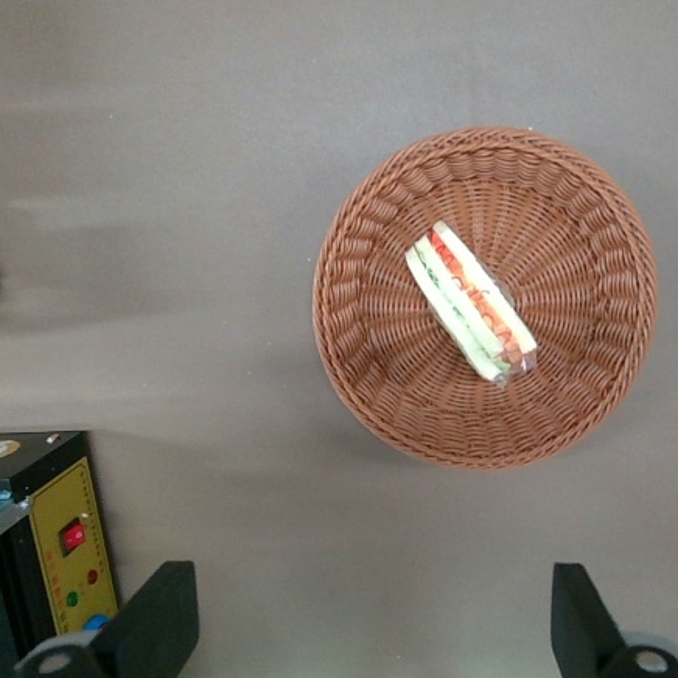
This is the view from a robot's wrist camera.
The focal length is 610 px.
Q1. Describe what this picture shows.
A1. Seen from above, a wrapped sandwich lies in a round woven basket on a grey surface, with a black and yellow device at the left and two dark gripper fingers at the bottom edge.

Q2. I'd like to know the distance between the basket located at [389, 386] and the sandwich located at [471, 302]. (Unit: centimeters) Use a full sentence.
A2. The real-world distance between the basket located at [389, 386] and the sandwich located at [471, 302] is approximately 13.5 centimeters.

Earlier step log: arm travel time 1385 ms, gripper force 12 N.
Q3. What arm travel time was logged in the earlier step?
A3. The logged arm travel time was 1385 ms.

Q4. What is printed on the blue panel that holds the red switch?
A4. The panel is yellow, not blue.

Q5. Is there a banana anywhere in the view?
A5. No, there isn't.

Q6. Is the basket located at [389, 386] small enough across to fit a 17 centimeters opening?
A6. no

